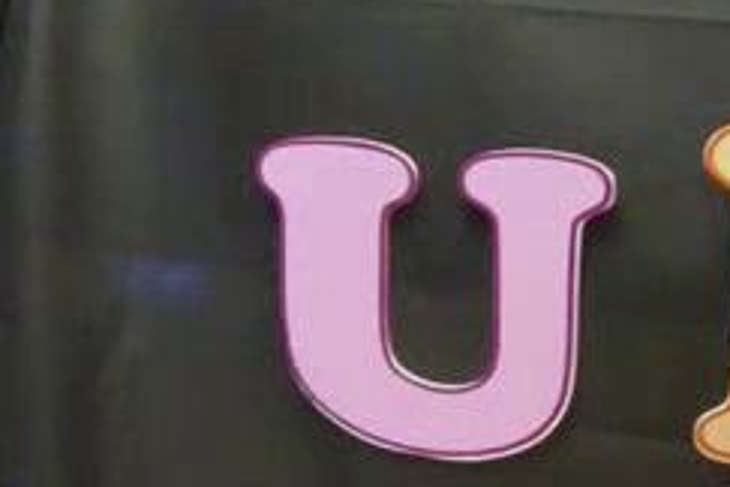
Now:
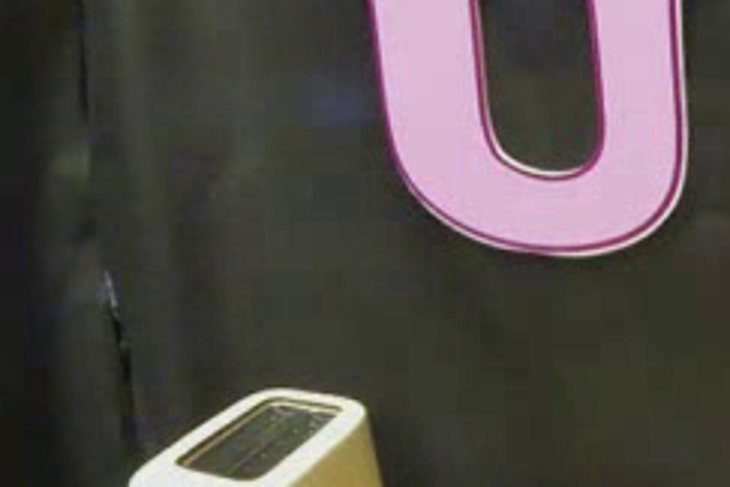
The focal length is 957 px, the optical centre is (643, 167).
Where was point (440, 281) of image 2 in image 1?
[320, 471]
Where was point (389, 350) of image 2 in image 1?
out of view
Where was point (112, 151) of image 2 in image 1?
[4, 313]
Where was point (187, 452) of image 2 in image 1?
out of view
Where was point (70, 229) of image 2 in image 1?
out of view
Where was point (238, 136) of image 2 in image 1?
[137, 318]
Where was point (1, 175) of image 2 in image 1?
out of view
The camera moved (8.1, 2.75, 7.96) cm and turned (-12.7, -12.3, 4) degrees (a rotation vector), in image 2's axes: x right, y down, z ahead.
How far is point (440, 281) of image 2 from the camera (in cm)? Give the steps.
Same point in image 1: (320, 471)
Lens distortion: too large to triangulate
Depth ≈ 75.3 cm
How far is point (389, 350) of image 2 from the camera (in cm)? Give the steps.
Same point in image 1: out of view, so can't triangulate
Depth ≈ 78.2 cm
